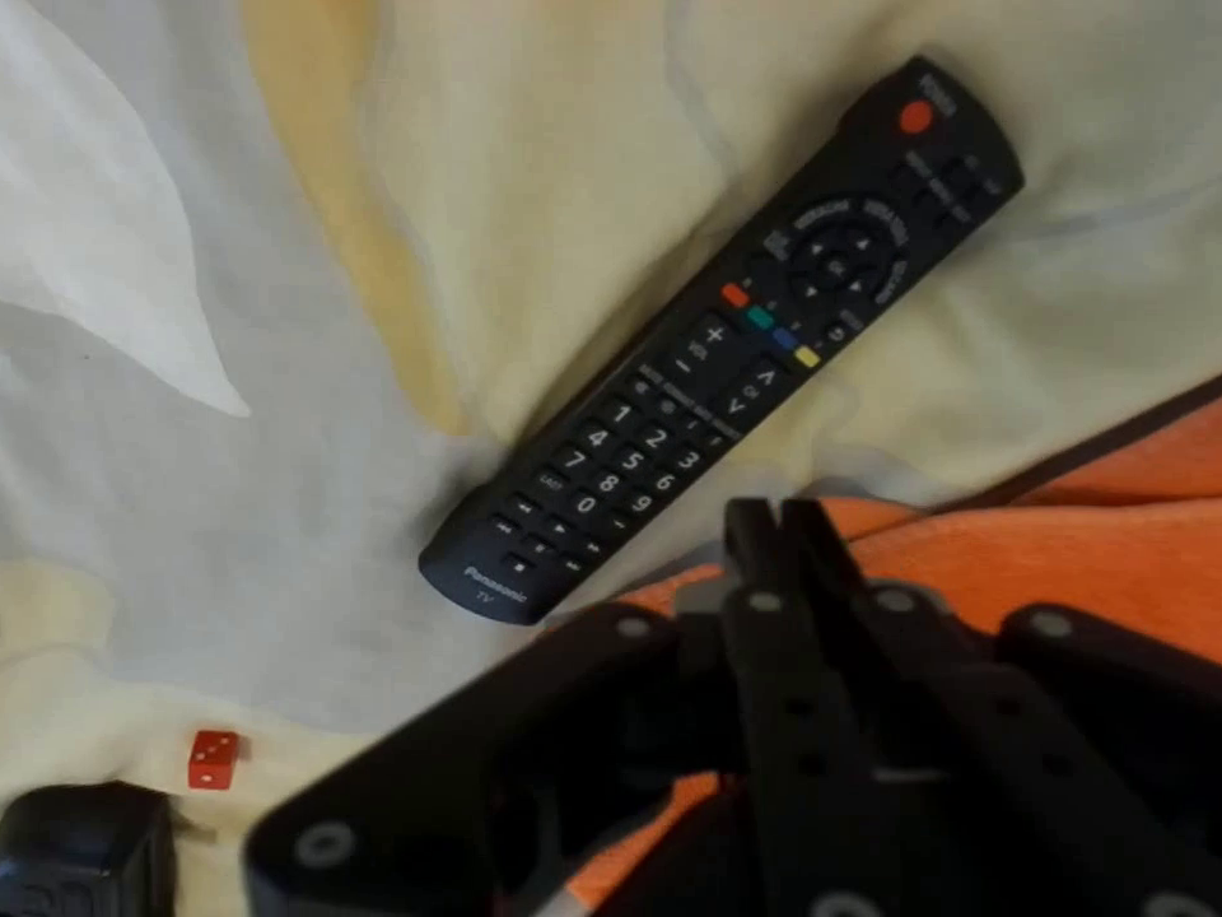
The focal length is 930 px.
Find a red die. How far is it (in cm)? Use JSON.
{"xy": [211, 758], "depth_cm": 35.2}
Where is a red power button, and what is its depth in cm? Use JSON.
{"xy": [915, 116], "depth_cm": 23.4}
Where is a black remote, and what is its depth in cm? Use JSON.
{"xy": [660, 395], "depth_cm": 27.5}
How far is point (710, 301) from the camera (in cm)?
25.9
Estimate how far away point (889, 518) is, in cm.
29.6
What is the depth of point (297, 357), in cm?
29.3
